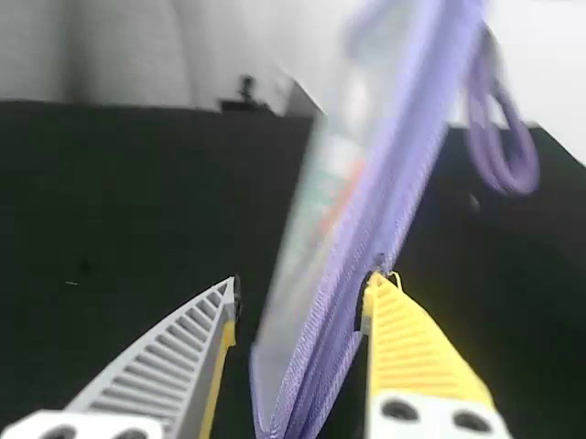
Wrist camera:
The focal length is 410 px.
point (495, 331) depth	35.6cm.
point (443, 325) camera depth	35.6cm.
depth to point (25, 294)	31.4cm.
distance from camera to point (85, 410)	7.7cm.
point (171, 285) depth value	34.5cm.
